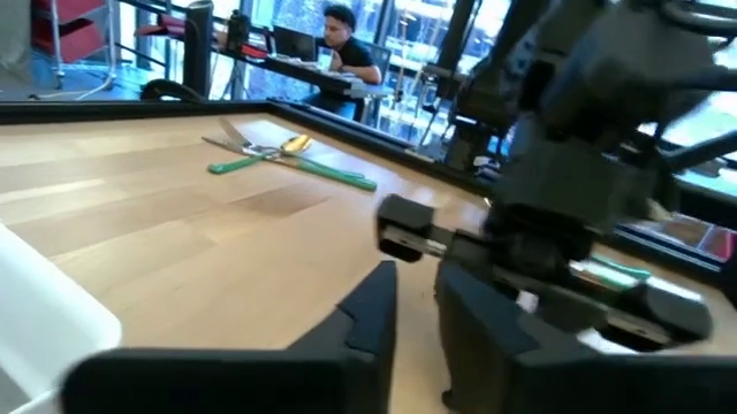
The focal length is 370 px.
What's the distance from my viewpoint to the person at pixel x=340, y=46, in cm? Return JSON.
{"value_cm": 253.3}
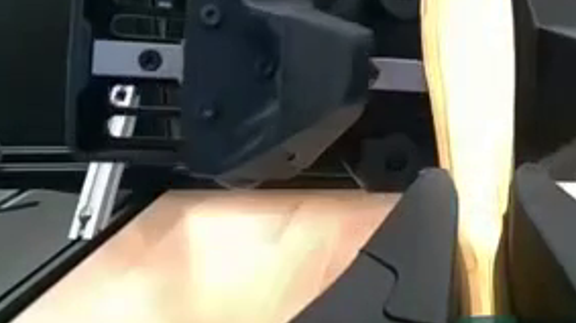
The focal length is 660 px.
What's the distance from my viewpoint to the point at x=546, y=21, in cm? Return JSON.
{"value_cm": 17.1}
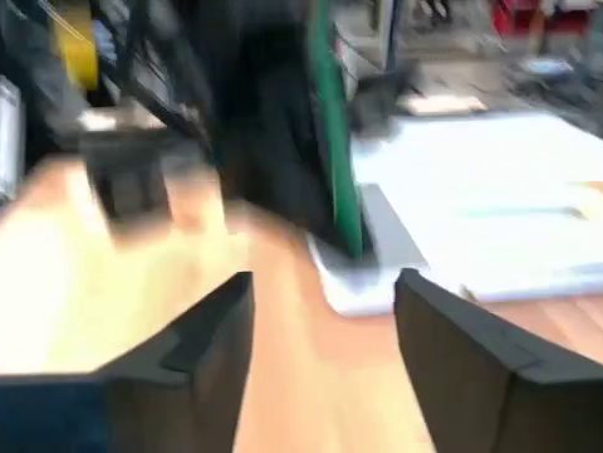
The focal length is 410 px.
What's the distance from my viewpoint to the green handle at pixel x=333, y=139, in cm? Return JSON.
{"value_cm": 18.8}
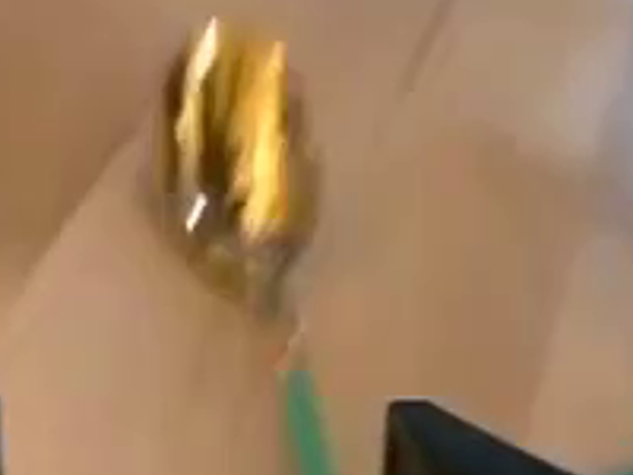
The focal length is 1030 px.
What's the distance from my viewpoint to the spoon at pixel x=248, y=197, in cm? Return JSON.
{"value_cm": 20.4}
